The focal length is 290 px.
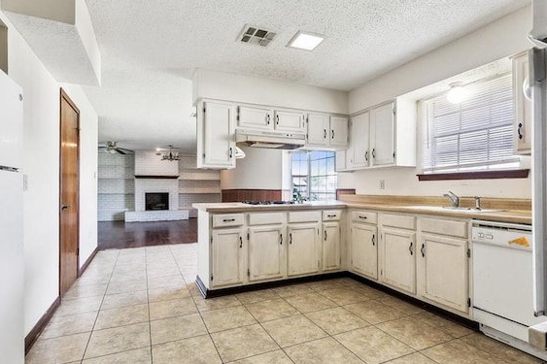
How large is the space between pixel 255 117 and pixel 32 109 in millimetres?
2182

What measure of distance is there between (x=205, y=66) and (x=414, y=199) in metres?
2.89

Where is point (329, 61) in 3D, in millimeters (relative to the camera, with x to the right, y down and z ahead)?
(627, -1348, 3310)

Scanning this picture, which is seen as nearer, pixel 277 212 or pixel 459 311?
pixel 459 311

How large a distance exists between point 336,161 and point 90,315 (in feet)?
11.6

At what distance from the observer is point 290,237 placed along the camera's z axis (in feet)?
11.1

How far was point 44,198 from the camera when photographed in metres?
2.55

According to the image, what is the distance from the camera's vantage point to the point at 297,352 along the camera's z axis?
6.61 ft

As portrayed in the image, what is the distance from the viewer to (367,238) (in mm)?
3369

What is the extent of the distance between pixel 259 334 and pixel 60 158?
266 centimetres

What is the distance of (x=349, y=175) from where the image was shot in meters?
4.51

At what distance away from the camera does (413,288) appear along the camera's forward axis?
2.82 m

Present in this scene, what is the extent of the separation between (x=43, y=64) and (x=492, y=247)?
12.8ft

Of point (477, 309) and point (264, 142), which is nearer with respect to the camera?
point (477, 309)

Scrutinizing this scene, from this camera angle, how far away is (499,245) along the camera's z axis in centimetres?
216

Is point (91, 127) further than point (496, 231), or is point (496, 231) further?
point (91, 127)

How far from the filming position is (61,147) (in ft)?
9.97

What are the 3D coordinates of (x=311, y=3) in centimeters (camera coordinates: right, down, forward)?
(28, -136, 225)

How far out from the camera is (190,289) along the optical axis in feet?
10.8

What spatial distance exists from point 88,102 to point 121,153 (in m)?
6.12

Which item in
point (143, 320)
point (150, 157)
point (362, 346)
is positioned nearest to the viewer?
point (362, 346)

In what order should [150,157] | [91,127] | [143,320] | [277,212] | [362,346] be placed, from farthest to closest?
[150,157] → [91,127] → [277,212] → [143,320] → [362,346]

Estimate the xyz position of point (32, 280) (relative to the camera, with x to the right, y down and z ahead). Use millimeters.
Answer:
(-1874, 762, 2231)
